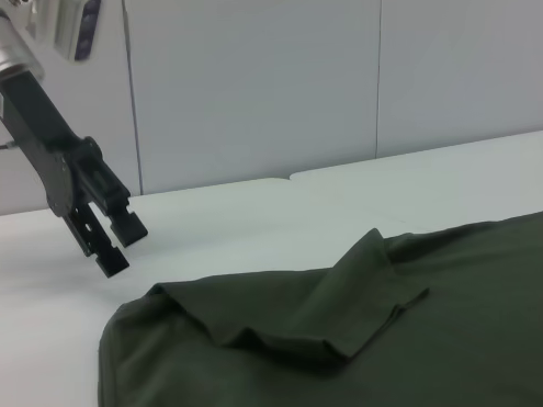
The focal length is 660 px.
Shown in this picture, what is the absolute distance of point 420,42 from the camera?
3.462ft

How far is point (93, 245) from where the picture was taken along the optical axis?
58.3cm

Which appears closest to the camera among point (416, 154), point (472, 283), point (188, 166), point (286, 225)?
point (472, 283)

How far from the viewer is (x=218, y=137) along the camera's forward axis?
929 millimetres

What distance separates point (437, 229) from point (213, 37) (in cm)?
39.7

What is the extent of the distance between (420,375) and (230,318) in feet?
0.48

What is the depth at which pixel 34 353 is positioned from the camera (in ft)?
1.57

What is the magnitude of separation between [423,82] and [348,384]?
2.511 feet

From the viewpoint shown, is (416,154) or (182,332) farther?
(416,154)

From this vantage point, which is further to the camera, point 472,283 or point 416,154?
point 416,154

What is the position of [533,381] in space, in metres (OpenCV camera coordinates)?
(0.161, 0.109, 0.406)

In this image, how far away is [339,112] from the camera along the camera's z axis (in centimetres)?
101.7

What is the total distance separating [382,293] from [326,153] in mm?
519

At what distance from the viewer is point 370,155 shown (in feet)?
3.51

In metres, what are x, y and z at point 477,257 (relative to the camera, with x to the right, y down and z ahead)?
(0.190, 0.050, 0.610)

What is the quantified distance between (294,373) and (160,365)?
89 millimetres

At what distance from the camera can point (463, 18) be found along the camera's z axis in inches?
42.63

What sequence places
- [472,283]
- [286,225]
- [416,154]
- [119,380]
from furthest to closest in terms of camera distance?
[416,154] → [286,225] → [472,283] → [119,380]

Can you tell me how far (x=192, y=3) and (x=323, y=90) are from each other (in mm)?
236

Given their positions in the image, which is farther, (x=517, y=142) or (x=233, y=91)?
(x=517, y=142)

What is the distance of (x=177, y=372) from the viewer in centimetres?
42.5

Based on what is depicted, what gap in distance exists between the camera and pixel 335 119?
1.02m

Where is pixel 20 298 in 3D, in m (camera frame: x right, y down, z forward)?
(-0.215, 0.082, 0.573)
